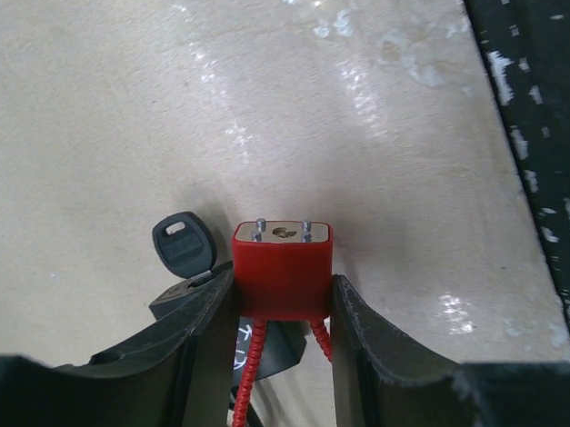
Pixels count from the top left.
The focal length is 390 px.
- Tell me the distance from the camera to the spot at <488, 329>. Round it. Tell me briefly.
- About 15 cm.
- When you look at this picture and think about how far things are from the camera, which would you say is nearer, the spot at <187, 136> or the spot at <132, 249>? Tell me briefly.
- I'd say the spot at <187, 136>.
- camera to the spot at <364, 234> distance pls
Round it. Tell me briefly.
- Approximately 16 cm.
- Estimate, in the real 3D scene, the distance from the spot at <2, 164> to the spot at <132, 249>. Round it. Tell me briefly.
- Best guess: 9 cm.
- Does the gap between the lens and the spot at <159, 136> exceed 40 cm? True or false?
- False.
- Say which is nearer to the lens: the spot at <439, 34> or the spot at <2, 164>. Tell me briefly.
- The spot at <439, 34> is closest.
